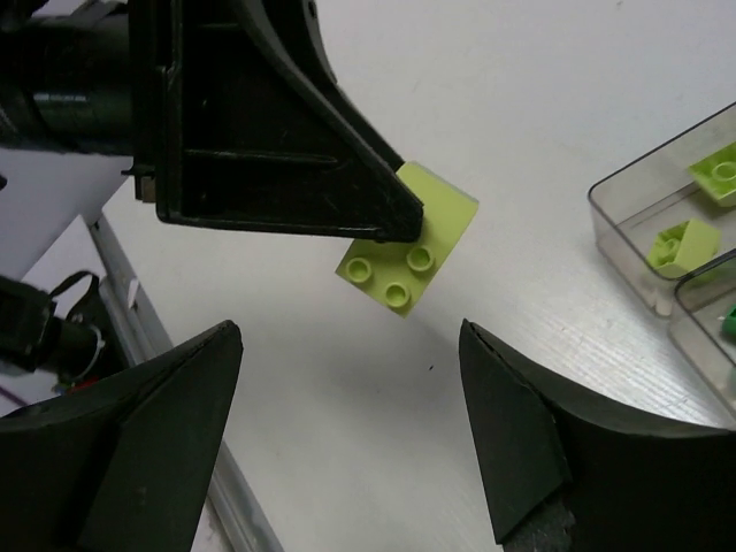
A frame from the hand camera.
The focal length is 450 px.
Q1. How far into the scene is the held yellow-green lego at (443,216), counting from the camera?
A1. Close to 157 mm.

Q2. What's the z-distance of pixel (541,29) from the camera?
A2. Close to 430 mm.

Q3. What distance is there between pixel (480,435) and the held yellow-green lego at (443,216)?
A3. Close to 74 mm.

Q4. depth of pixel (239,500)
A4. About 372 mm.

